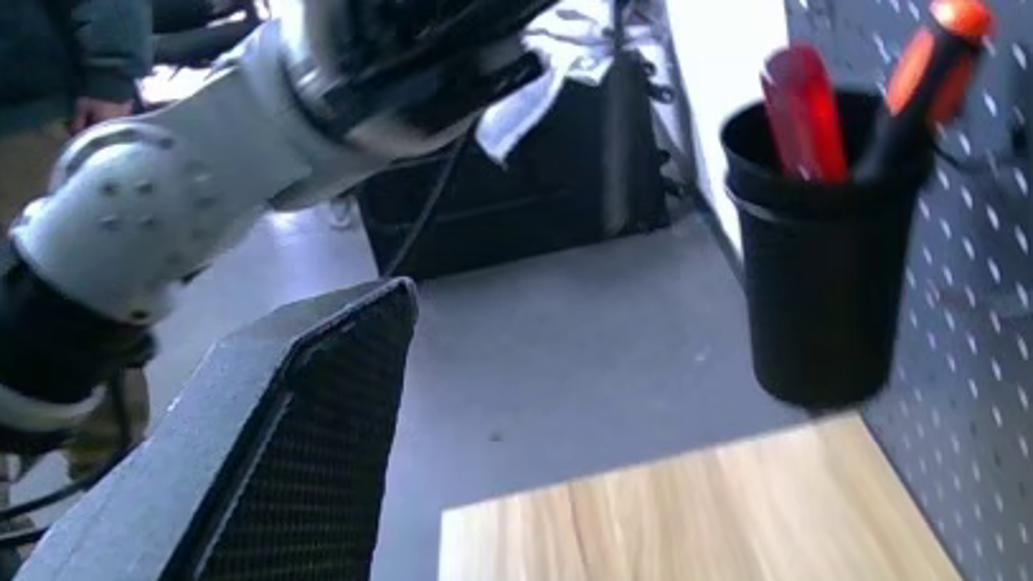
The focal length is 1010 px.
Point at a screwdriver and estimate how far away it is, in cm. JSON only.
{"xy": [937, 67], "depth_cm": 35.2}
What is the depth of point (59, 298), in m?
0.342
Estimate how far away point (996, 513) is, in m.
0.483
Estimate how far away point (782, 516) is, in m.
0.625
